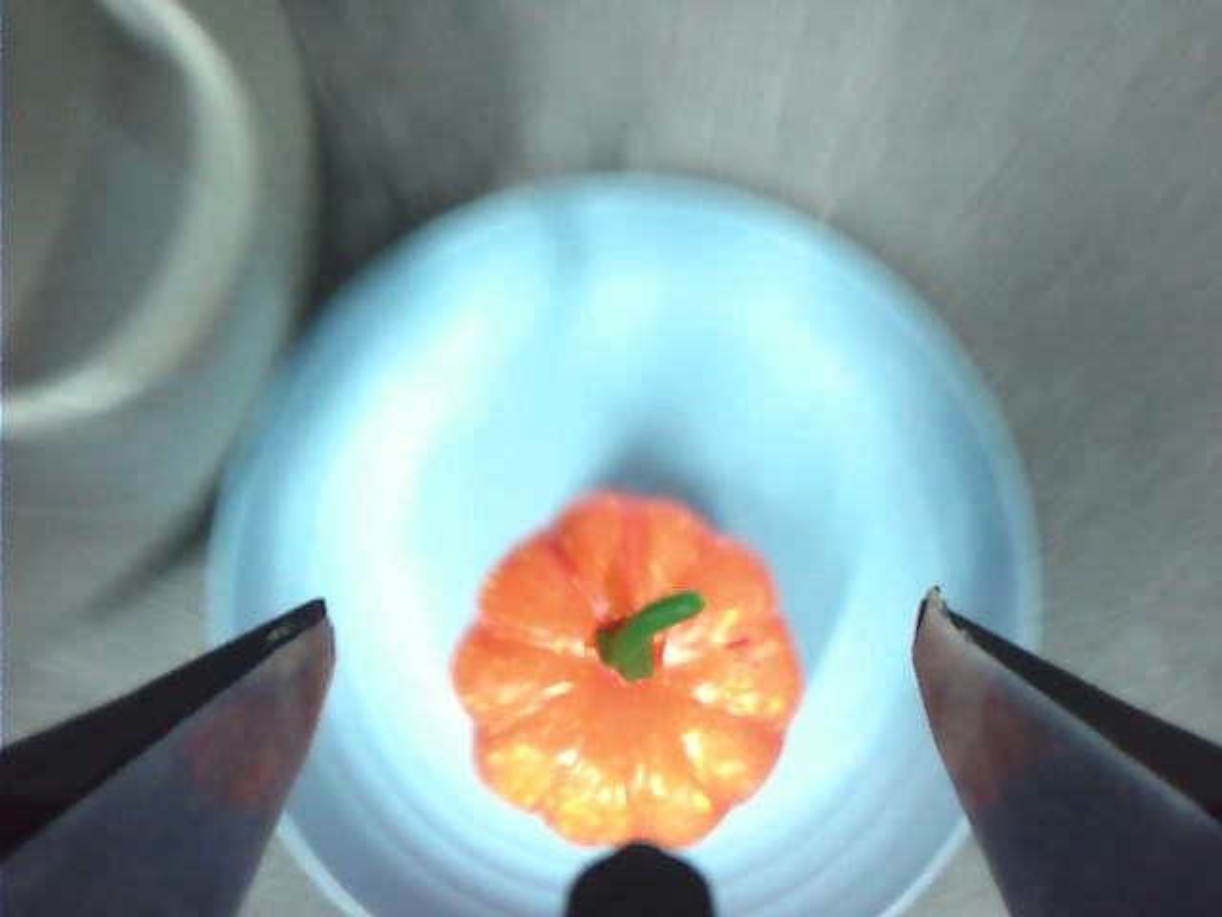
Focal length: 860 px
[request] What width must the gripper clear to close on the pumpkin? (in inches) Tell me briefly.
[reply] 2.8 inches wide.
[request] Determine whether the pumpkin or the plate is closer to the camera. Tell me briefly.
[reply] Looks like the pumpkin.
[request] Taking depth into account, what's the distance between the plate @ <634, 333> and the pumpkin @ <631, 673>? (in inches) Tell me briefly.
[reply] Approximately 4.0 inches.
